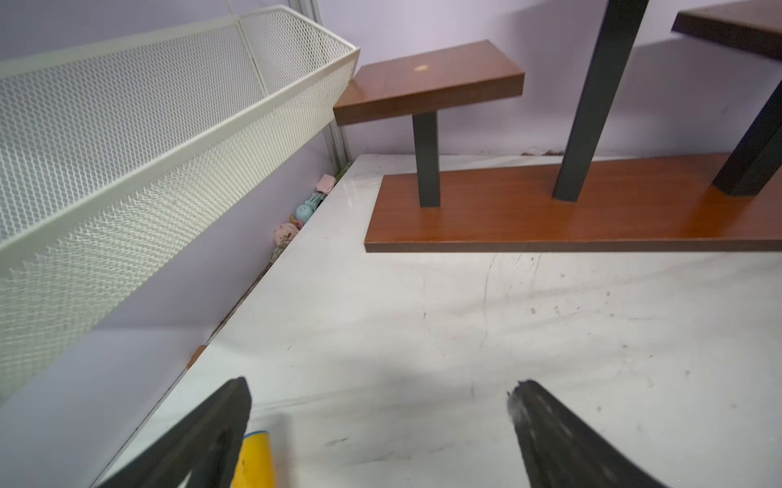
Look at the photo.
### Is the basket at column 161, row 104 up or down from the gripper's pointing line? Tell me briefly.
Shift up.

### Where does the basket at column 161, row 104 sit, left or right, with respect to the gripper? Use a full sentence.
In this image, the basket at column 161, row 104 sits on the gripper's left.

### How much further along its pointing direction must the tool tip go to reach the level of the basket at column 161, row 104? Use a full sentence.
The gripper's remaining advance to be level with the basket at column 161, row 104 is 196 millimeters.

